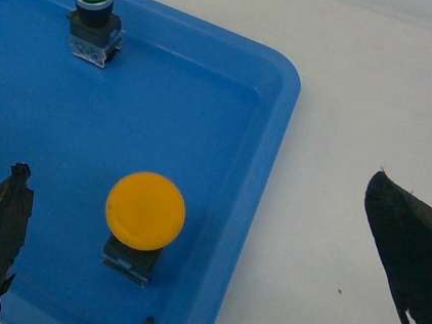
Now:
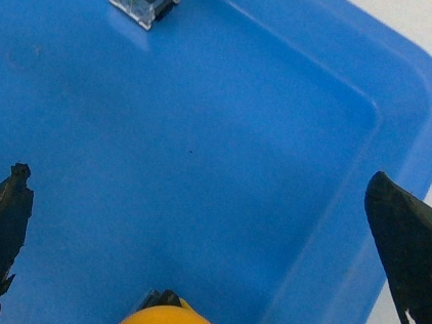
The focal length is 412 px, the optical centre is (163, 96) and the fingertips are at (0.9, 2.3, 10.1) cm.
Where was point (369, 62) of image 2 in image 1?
[246, 64]
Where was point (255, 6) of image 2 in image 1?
[170, 43]
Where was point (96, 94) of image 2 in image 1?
[75, 111]
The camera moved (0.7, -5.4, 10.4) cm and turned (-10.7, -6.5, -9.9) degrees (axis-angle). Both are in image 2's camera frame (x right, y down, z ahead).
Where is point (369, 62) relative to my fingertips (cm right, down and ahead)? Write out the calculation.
In image 1: (246, 64)
Lens distortion: small
With the camera's turn undone = (246, 64) rotated by (10.7, 6.5, 9.9) degrees = (311, 3)
Shift in y = 3 - 62 = -59 px
Pixels from centre = 3 - 96 = -93 px
Depth = (focal length * move down - pixels from centre * move ahead) / shift = (412 * (-5.4) - (-93) * 10.4) / (-59) = (-2224.8 - (-967.2)) / (-59) = -1257.6 / (-59) = 21.3 cm
Right of the camera = (x - centre x) * depth / focal length = (369 - 163) * 21.3 / 412 = 10.7 cm
Down from the camera = (y - centre y) * depth / focal length = (62 - 96) * 21.3 / 412 = -1.8 cm
From the fingertips = (right, down, depth) - fingertips = (10.7, -1.8, 21.3) - (0.9, 2.3, 10.1) = (9.8, -4.1, 11.2) cm
If I closed now, would that point be between the fingertips? no
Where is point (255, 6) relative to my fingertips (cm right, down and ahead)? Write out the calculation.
In image 1: (170, 43)
Lens distortion: small
With the camera's turn undone = (170, 43) rotated by (10.7, 6.5, 9.9) degrees = (235, -32)
Shift in y = -32 - 6 = -38 px
Pixels from centre = -32 - 96 = -128 px
Depth = (focal length * move down - pixels from centre * move ahead) / shift = (412 * (-5.4) - (-128) * 10.4) / (-38) = (-2224.8 - (-1331.2)) / (-38) = -893.6 / (-38) = 23.5 cm
Right of the camera = (x - centre x) * depth / focal length = (255 - 163) * 23.5 / 412 = 5.2 cm
Down from the camera = (y - centre y) * depth / focal length = (6 - 96) * 23.5 / 412 = -5.1 cm
From the fingertips = (right, down, depth) - fingertips = (5.2, -5.1, 23.5) - (0.9, 2.3, 10.1) = (4.3, -7.4, 13.4) cm
If I closed now, would that point be between the fingertips? no
